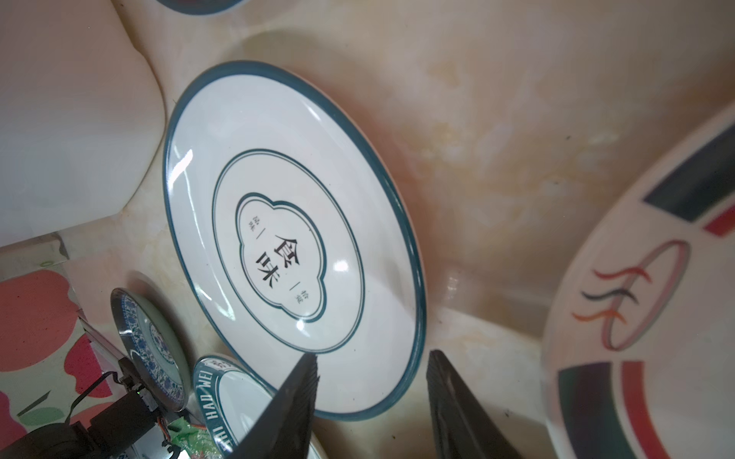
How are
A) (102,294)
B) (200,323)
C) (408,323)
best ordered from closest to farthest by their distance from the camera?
1. (408,323)
2. (200,323)
3. (102,294)

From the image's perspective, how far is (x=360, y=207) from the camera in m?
0.109

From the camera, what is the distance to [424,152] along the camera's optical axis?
97mm

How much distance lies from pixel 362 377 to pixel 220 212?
12.7 cm

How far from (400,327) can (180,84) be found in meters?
0.183

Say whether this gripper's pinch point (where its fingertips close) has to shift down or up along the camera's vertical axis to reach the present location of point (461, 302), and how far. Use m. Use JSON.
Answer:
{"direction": "up", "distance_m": 0.020}

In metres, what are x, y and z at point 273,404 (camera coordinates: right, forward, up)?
(-0.025, 0.069, -0.045)

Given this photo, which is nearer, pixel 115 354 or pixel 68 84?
pixel 68 84

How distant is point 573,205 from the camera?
8.0 cm

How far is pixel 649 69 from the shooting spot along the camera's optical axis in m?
0.065

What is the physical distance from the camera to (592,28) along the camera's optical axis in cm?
6.7

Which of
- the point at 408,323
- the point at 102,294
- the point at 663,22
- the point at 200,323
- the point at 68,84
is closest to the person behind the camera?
the point at 663,22

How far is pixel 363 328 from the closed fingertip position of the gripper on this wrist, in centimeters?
3.6

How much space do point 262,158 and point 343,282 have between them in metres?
0.072

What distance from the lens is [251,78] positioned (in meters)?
0.110

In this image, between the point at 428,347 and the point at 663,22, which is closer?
the point at 663,22

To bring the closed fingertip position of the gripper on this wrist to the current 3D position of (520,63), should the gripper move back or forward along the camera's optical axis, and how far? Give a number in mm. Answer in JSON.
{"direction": "back", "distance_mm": 19}

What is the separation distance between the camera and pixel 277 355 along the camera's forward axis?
0.174 meters

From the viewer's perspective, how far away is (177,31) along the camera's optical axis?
0.144 meters

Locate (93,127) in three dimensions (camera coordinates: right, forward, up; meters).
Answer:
(-0.161, 0.150, 0.053)

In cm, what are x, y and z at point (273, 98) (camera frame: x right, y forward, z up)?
(-4.1, 11.0, 5.0)

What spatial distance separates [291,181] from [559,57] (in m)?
0.110

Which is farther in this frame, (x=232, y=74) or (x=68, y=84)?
(x=68, y=84)

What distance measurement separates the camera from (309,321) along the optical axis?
153mm

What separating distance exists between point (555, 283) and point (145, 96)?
23.9 centimetres

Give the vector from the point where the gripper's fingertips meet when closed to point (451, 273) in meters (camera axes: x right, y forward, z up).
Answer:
(0.034, 0.012, 0.031)

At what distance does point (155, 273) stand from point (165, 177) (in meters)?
0.143
